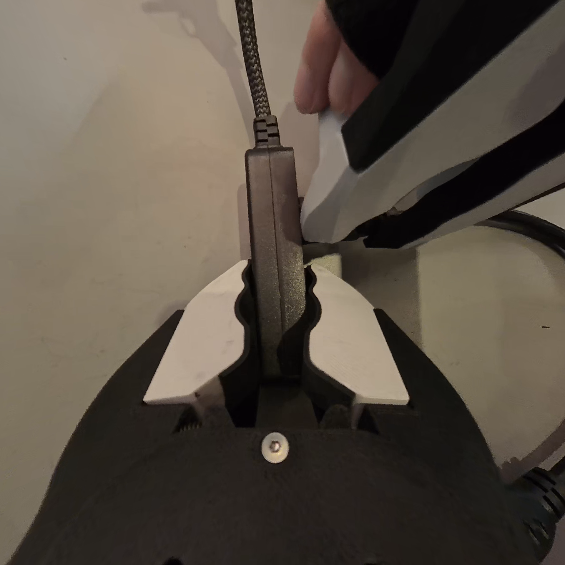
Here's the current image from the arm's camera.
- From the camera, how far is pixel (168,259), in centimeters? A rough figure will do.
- 14 cm.
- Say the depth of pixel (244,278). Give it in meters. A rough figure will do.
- 0.11 m.
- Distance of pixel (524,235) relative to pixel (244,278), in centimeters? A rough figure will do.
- 19 cm.
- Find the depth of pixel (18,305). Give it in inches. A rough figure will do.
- 5 in.
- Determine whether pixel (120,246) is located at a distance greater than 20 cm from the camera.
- Nope.
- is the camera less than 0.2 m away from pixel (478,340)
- Yep.
